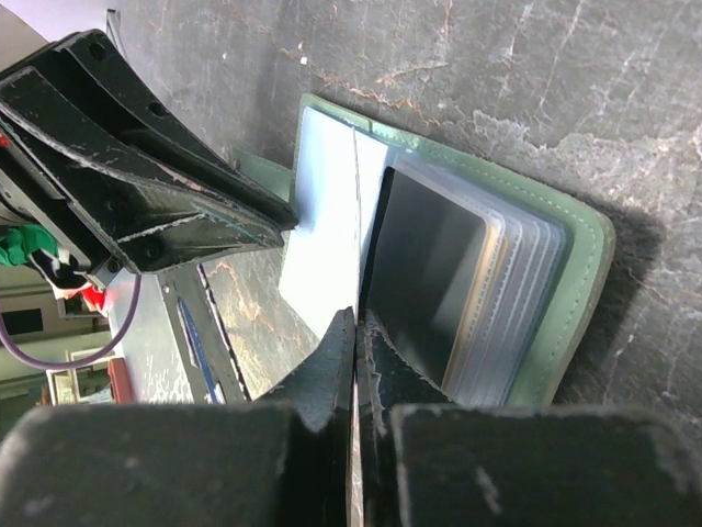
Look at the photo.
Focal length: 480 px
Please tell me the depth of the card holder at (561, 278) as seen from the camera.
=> 11.3 centimetres
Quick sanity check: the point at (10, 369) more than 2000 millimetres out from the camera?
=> Yes
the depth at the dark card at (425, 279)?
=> 13.5 centimetres
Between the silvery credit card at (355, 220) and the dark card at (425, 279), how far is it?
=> 4.8 centimetres
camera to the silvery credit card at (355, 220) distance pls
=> 17.4 centimetres
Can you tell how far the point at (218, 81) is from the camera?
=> 31.9 centimetres
